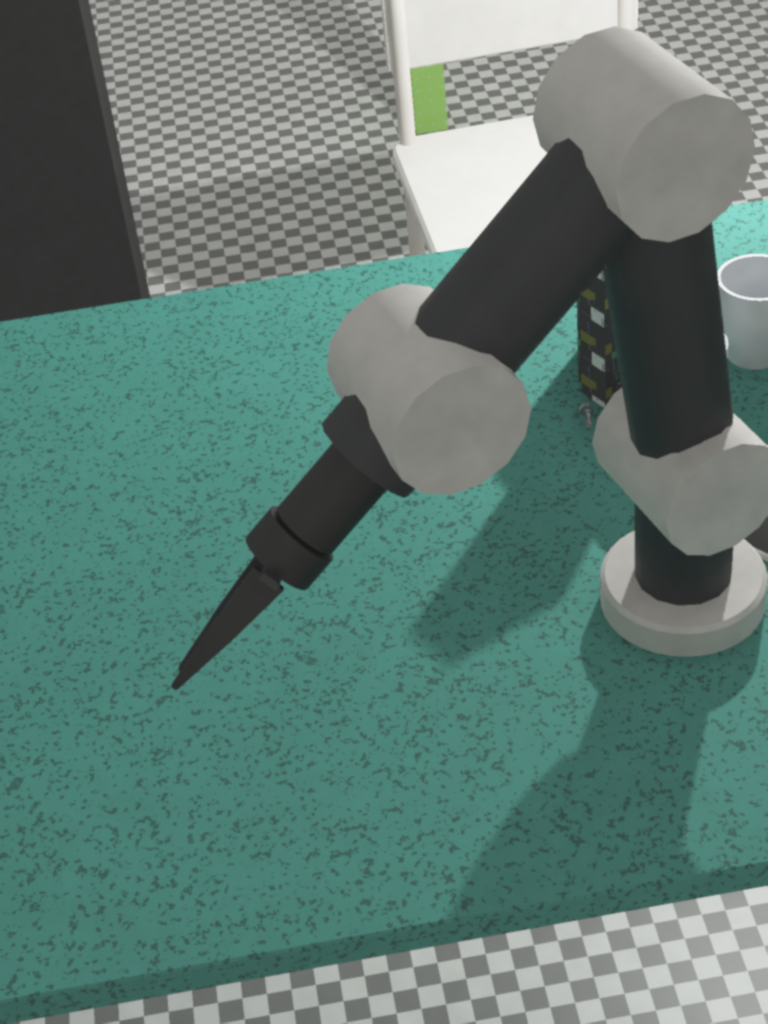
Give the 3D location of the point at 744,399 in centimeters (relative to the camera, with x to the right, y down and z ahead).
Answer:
(35.7, -11.1, 179.4)

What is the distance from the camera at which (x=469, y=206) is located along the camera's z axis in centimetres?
288.1

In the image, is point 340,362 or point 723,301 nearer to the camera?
point 340,362

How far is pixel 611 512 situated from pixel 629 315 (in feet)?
1.231

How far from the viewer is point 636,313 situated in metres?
1.334

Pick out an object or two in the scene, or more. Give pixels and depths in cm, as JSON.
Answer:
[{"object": "bolt", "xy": [587, 413], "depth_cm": 178.3}]

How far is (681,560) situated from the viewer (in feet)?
4.928

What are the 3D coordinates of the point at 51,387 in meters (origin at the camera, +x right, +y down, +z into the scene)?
(-0.351, -0.131, 1.913)

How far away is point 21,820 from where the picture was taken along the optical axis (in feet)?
4.814

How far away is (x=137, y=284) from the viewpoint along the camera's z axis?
2.791 meters

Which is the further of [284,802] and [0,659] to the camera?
[0,659]

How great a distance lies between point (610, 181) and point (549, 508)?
20.87 inches

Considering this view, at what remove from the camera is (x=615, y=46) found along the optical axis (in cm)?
125.4

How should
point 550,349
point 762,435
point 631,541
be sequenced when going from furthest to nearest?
point 550,349 > point 762,435 > point 631,541

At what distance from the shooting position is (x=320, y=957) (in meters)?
1.361

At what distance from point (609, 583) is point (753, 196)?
229.7 centimetres

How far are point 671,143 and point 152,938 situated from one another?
27.32 inches

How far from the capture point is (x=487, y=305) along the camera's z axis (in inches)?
49.72
